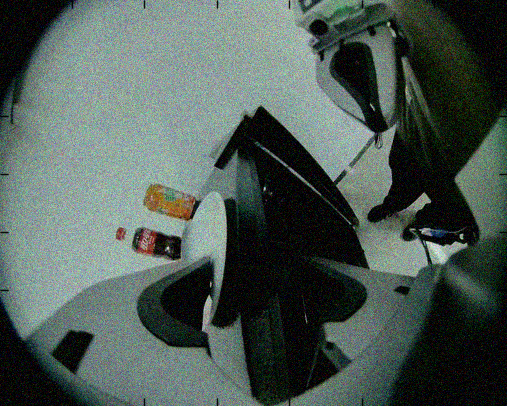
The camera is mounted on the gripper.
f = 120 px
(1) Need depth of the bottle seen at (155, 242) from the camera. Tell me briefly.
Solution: I'd estimate 0.202 metres.
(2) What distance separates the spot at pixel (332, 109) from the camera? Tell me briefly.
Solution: I'd say 0.520 metres.
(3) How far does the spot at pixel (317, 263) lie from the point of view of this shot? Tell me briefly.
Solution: I'd estimate 0.086 metres.
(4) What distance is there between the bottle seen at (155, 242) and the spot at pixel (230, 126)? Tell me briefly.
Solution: They're about 0.509 metres apart.
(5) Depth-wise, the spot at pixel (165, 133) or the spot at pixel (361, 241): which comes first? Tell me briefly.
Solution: The spot at pixel (165, 133), I think.
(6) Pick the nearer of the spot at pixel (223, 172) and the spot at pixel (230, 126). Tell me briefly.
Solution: That would be the spot at pixel (223, 172).
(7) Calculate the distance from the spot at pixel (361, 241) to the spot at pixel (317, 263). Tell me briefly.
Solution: 1.062 metres
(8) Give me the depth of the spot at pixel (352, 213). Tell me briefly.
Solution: 0.580 metres.
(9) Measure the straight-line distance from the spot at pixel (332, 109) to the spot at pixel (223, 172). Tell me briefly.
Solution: About 0.781 metres.
